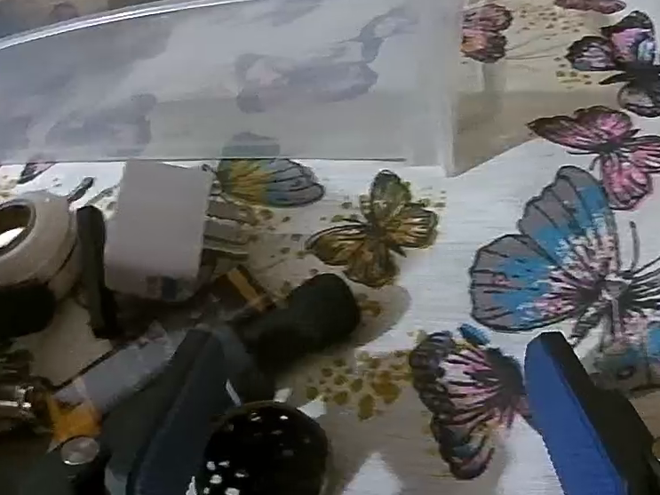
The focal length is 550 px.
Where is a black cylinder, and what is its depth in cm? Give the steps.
Pixel: (306, 314)
Endpoints: (286, 296), (316, 354)
Size in pixels = √((316 - 286)² + (354 - 296)²) = 65 px
Real size ≈ 1.8 cm
Depth = focal length × real size / size in pixels = 550 × 1.8 / 65 = 15.2 cm
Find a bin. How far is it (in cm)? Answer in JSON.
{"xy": [210, 61], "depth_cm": 17.7}
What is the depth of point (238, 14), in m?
0.160
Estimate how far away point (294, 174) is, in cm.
20.2
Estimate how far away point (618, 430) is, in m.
0.080
